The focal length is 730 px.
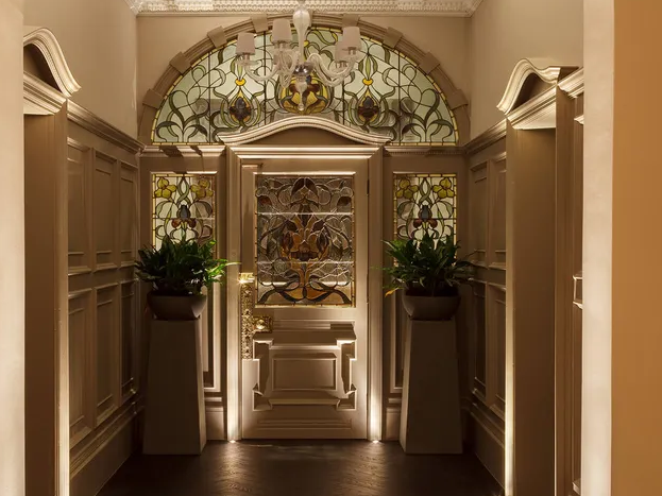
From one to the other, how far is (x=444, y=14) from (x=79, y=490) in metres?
4.41

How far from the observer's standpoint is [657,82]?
202cm

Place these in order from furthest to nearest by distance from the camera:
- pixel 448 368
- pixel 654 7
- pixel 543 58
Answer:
pixel 448 368
pixel 543 58
pixel 654 7

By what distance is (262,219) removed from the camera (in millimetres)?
5834

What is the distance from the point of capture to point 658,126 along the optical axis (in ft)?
6.62

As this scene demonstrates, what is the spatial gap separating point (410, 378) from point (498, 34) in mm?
2505

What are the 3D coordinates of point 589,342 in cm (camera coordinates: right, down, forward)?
(76, 28, 218)

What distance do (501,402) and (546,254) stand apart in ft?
4.07

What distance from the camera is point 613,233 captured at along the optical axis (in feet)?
6.66

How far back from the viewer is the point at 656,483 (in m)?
2.01

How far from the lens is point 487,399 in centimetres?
519

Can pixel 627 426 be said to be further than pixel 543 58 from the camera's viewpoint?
No

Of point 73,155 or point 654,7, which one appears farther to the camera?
point 73,155

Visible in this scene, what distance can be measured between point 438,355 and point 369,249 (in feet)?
3.33

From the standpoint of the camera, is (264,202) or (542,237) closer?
(542,237)

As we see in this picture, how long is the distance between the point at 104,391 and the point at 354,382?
196 centimetres

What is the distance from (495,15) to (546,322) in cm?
219

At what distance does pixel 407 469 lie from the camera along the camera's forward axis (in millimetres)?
5024

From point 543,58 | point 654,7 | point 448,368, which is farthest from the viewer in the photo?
point 448,368

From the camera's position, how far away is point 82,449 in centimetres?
427

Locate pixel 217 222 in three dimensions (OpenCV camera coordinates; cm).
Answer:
(-91, -20, 584)

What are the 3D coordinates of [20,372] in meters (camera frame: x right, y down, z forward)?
(-0.92, 0.37, 2.14)

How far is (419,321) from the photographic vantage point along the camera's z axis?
17.7ft
